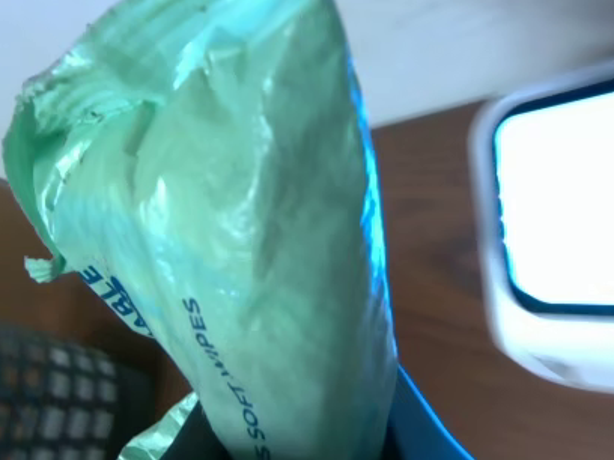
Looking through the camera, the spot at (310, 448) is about 6.7 centimeters away.
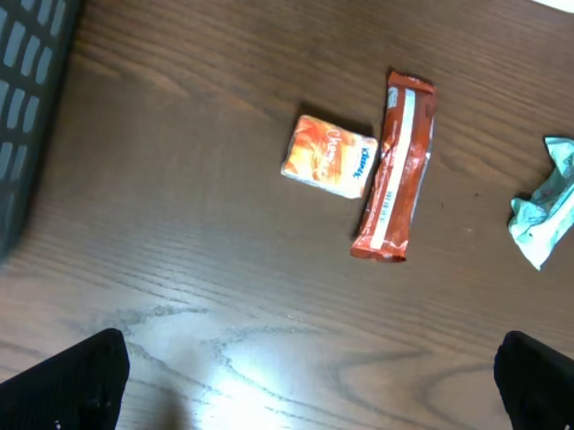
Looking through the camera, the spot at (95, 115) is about 34.5 centimeters away.
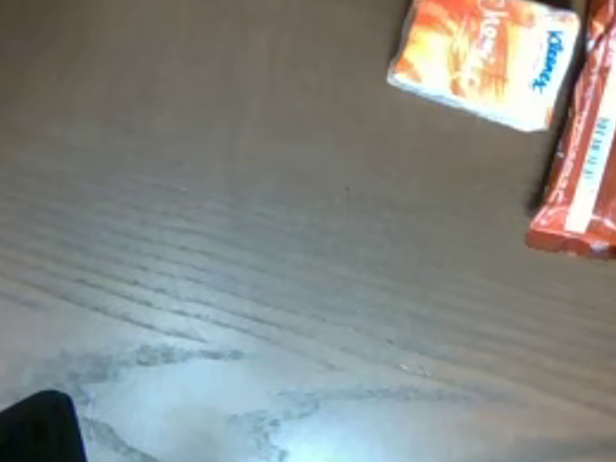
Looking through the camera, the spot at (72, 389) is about 37.9 centimeters away.
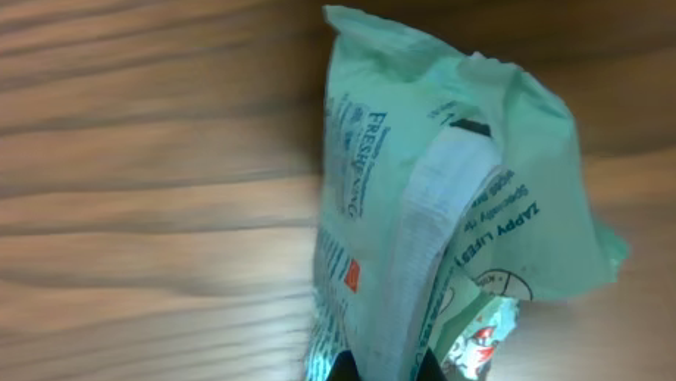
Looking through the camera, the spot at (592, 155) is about 12.4 centimeters away.
